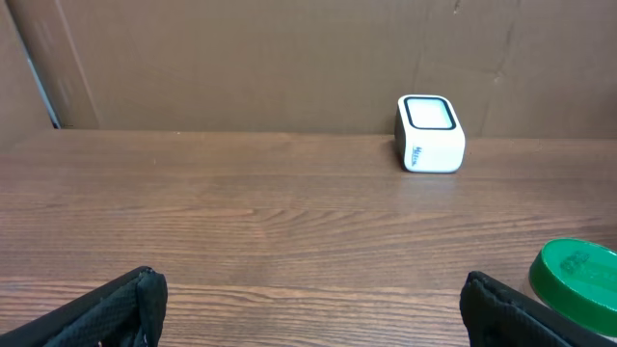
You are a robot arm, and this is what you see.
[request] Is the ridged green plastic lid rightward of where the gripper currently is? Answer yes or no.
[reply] Yes
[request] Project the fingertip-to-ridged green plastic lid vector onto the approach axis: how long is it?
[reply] About 9.1 centimeters
